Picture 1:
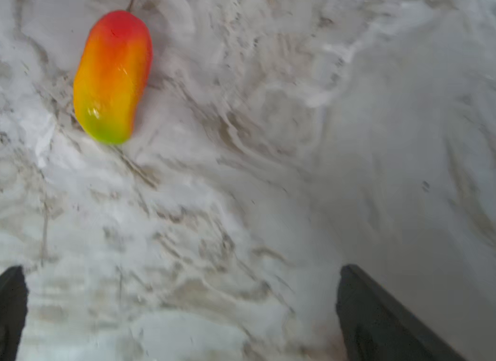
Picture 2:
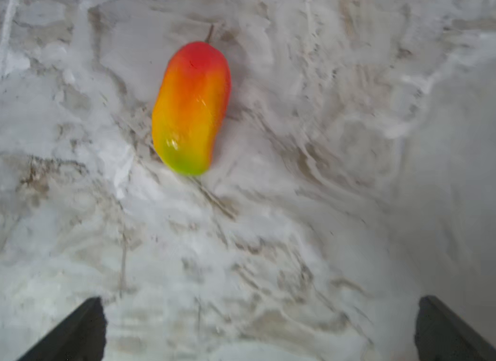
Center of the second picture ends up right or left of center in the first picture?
Left

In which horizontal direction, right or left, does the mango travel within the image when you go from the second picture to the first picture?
Left

